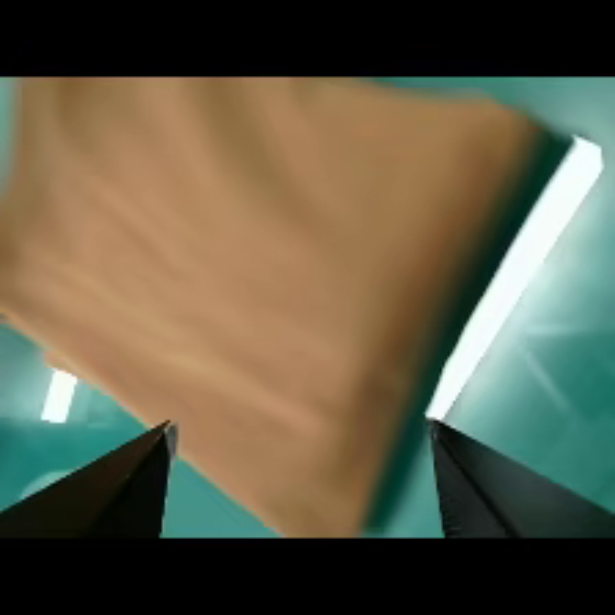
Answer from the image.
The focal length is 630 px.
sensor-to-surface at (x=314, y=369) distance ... 26.1 centimeters
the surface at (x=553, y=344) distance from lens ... 20.2 centimeters
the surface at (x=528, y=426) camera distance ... 21.1 centimeters
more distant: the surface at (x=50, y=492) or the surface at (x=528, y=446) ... the surface at (x=528, y=446)
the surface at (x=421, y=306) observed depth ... 22.7 centimeters
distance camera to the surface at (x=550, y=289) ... 20.0 centimeters
